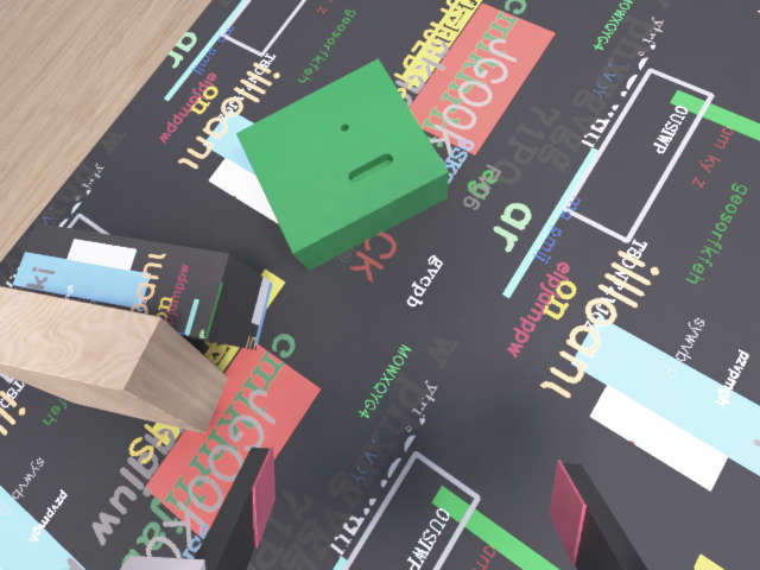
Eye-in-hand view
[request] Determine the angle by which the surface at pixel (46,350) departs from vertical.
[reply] 73°
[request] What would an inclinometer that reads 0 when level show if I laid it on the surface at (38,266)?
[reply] 0°
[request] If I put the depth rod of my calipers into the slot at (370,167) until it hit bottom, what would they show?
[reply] 0.3 in
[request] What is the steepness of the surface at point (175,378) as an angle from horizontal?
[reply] 90°
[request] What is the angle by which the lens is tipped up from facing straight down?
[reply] 16°
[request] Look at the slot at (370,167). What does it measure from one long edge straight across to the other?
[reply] 0.3 in
